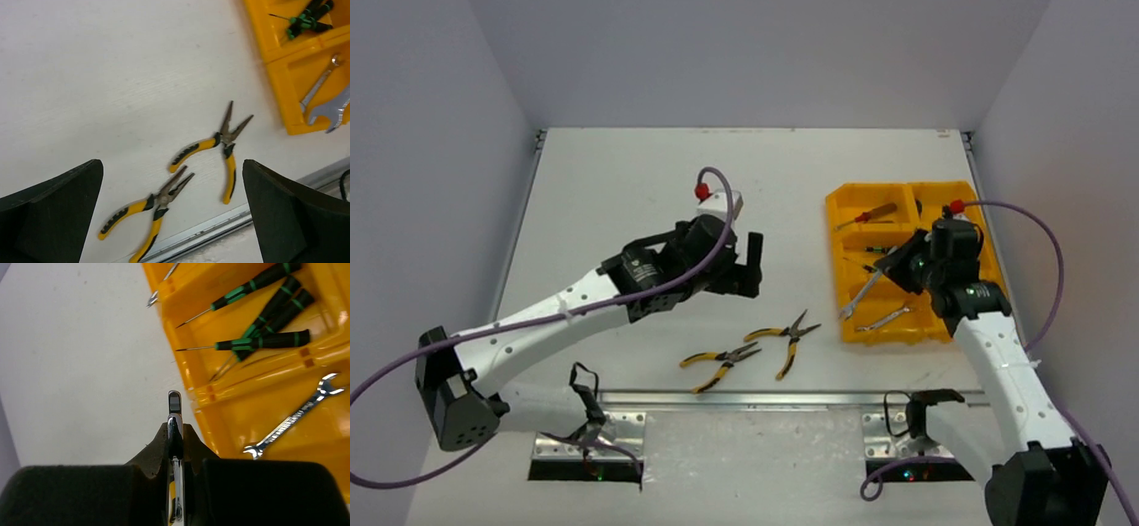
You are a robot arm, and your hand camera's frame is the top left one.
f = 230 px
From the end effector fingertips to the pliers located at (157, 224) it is 22.5 centimeters.
